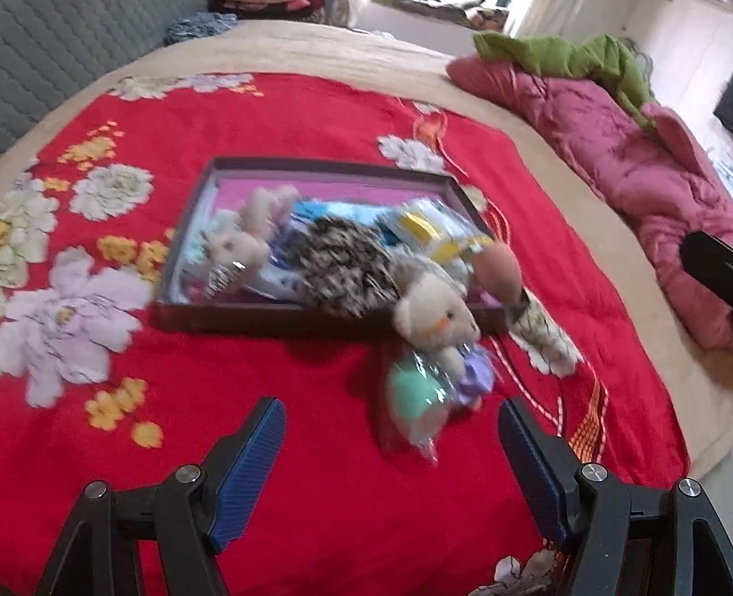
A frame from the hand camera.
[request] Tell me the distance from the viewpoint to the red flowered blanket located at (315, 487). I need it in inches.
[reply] around 7.5 in
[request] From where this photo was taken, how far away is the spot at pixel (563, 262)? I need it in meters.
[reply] around 0.413 m
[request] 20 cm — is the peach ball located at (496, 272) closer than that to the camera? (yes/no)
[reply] no
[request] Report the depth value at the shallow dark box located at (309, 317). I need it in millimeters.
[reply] around 242 mm
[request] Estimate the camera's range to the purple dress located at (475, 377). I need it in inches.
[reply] around 9.1 in
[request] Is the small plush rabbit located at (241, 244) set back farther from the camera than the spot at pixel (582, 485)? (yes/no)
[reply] yes
